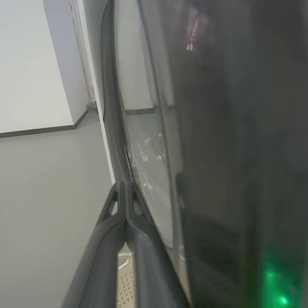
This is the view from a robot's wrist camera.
Is the surface at <5, 90> located more distant from the camera compared to the surface at <2, 255>? Yes.
Is the surface at <93, 134> located more distant from the camera compared to the surface at <42, 167>? Yes.
Is the surface at <18, 144> located more distant from the camera compared to the surface at <1, 201>? Yes.
Tell me the distance from the camera to the surface at <27, 254>. Answer in cm. Roughly is fine. 60 cm.
Based on this photo, what's the distance between the surface at <42, 167> and the surface at <93, 134>, in cm? Roughly is fine. 49 cm.
Please give distance of the surface at <18, 144> from the surface at <2, 255>. Answer in cm. Roughly is fine. 107 cm.
